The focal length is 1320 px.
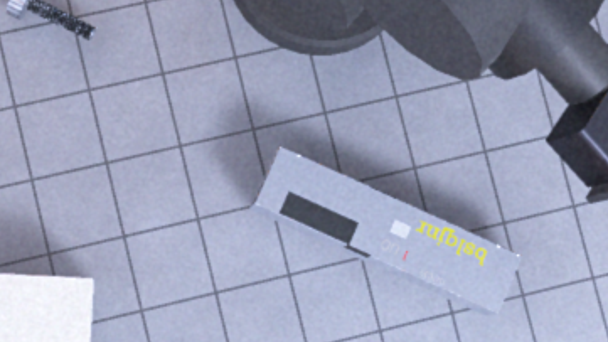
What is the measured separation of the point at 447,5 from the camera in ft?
2.344

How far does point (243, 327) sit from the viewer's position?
0.949m

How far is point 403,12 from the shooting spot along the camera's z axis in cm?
76.9

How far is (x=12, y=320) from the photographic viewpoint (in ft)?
2.895

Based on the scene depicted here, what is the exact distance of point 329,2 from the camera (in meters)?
0.847

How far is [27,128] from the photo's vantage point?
94.8 cm

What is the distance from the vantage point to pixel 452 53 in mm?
764

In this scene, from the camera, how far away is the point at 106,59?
962mm
